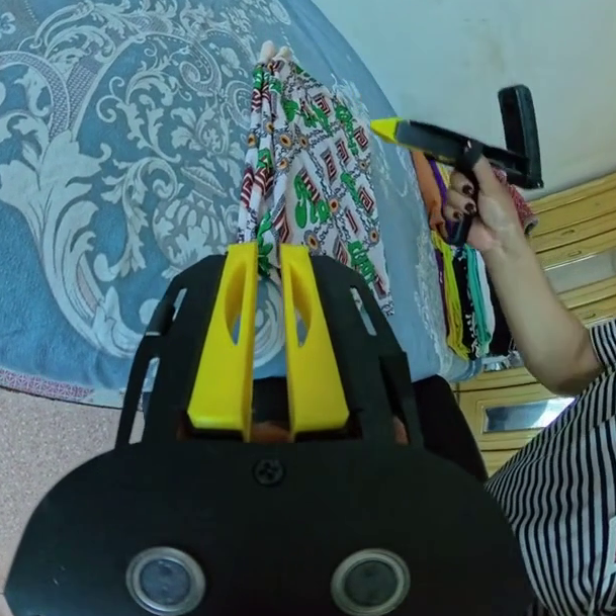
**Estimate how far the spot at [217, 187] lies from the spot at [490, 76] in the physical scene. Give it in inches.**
59.9 inches

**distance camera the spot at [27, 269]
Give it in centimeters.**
12.1 centimeters

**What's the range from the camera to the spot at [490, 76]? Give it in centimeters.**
91.4 centimeters

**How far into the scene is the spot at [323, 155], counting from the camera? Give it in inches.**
17.0 inches

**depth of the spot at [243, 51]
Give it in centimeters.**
32.7 centimeters

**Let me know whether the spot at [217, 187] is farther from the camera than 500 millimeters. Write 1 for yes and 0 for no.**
0

